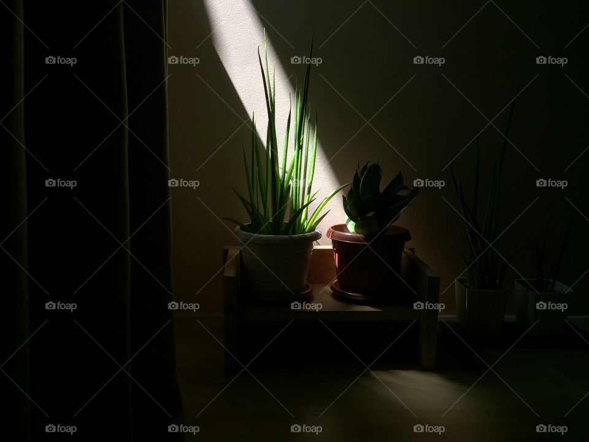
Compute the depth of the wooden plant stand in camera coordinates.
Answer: Its depth is about 1.83 m.
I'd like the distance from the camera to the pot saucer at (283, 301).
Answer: I'd say 1.82 m.
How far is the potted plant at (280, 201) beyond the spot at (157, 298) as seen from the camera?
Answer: Just about 0.35 m.
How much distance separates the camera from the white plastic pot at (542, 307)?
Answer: That's 1.88 m.
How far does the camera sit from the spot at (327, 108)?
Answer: The camera is 2.00 m from the spot at (327, 108).
